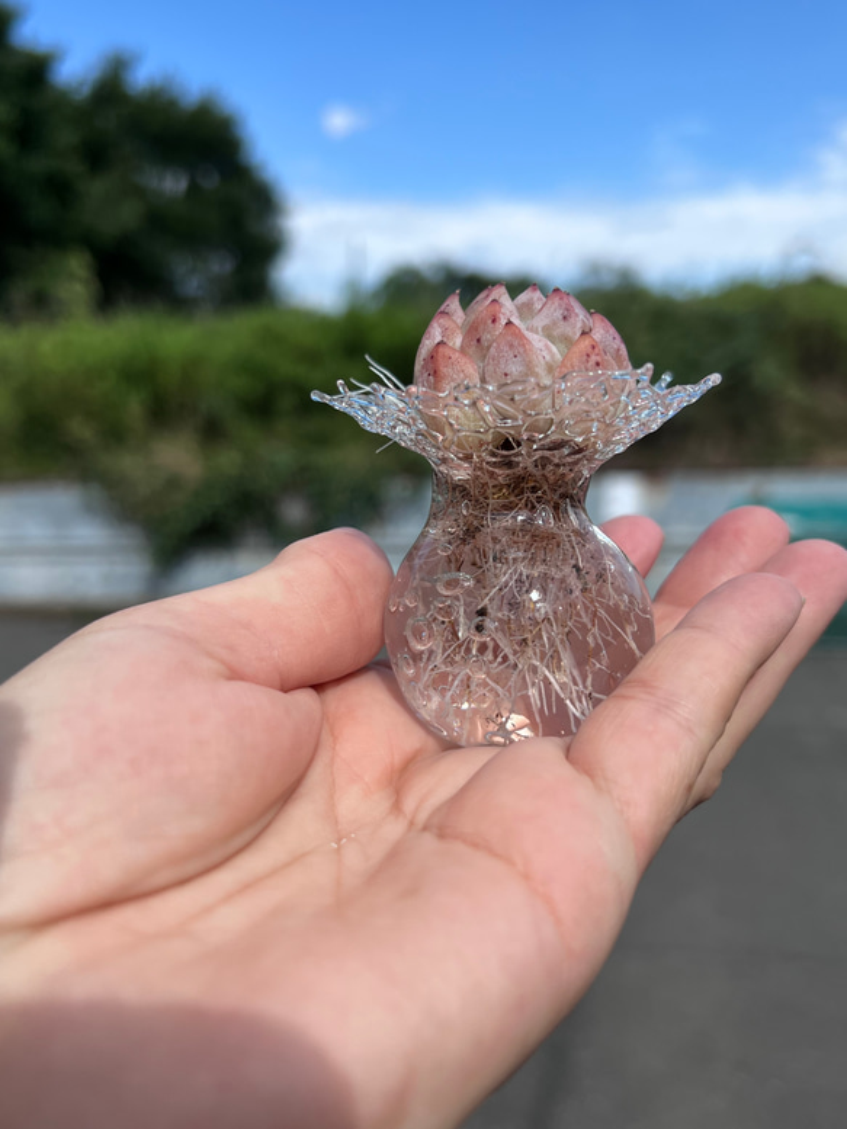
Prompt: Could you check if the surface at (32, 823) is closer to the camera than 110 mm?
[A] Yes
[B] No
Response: B

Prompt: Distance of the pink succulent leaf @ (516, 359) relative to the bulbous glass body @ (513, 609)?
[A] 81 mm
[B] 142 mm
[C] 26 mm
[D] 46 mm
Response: D

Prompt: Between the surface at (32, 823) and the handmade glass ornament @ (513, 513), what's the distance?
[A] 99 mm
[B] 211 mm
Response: A

